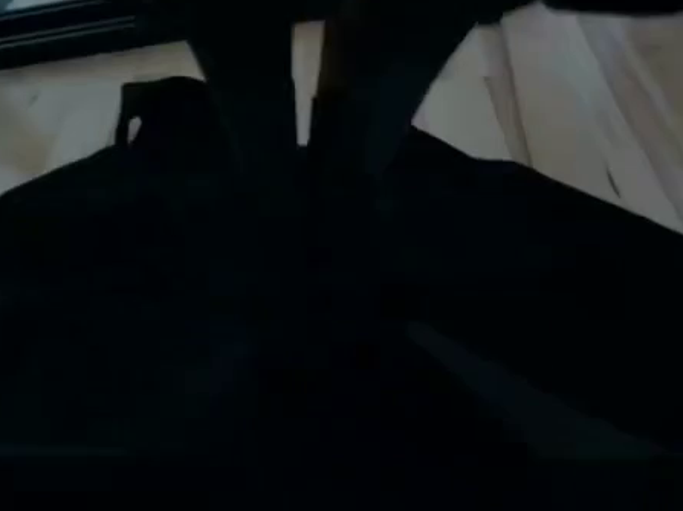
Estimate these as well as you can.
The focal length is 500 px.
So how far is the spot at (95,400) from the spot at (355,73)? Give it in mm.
189 mm

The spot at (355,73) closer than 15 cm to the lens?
yes

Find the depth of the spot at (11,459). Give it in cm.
3.2 cm

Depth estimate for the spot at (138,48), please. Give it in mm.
424 mm

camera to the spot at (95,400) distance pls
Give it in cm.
20.5 cm

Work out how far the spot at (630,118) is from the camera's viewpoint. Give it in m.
0.312 m

